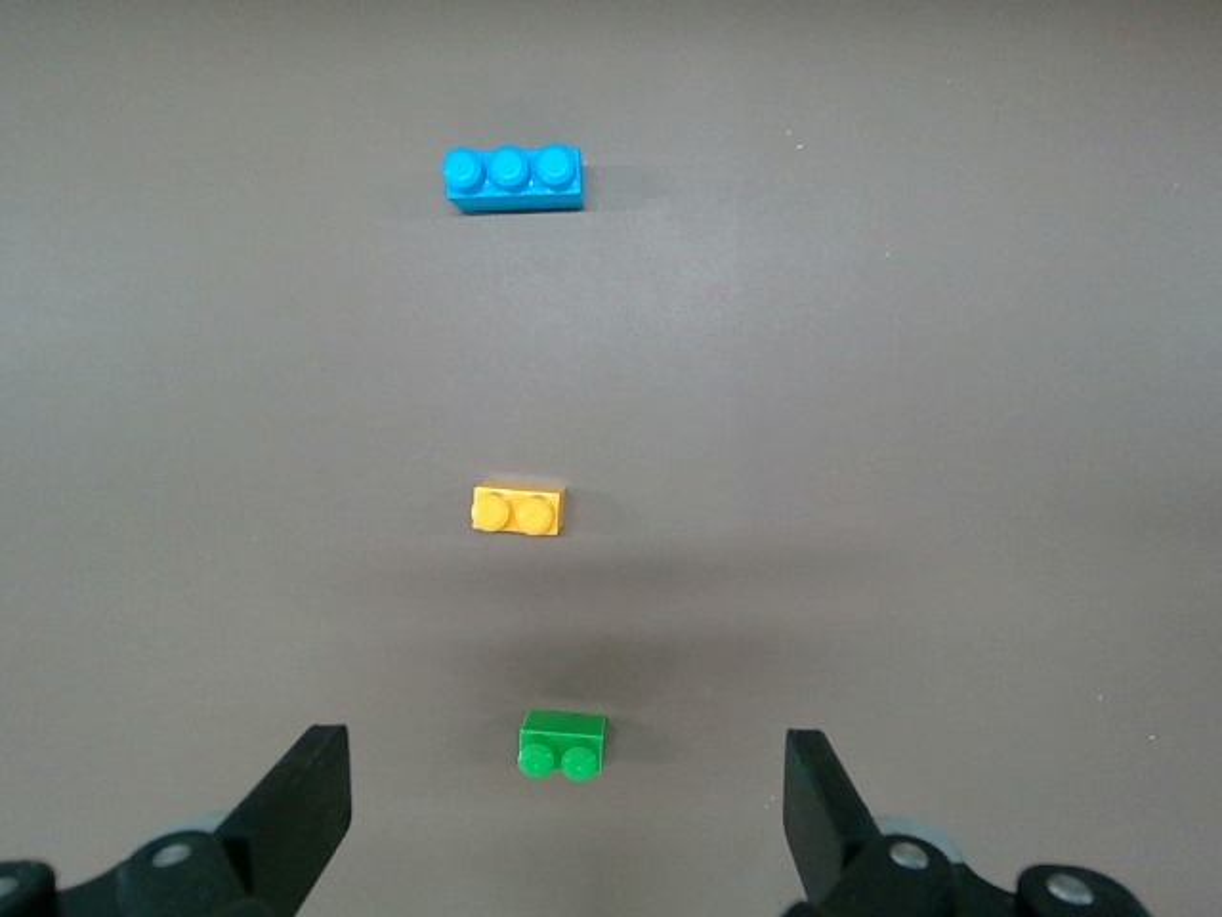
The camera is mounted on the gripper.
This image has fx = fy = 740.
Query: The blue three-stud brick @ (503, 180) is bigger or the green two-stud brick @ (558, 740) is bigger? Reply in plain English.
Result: bigger is the blue three-stud brick
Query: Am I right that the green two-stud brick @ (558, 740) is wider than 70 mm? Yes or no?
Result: No.
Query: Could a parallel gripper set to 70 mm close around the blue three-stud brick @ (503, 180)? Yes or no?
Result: Yes.
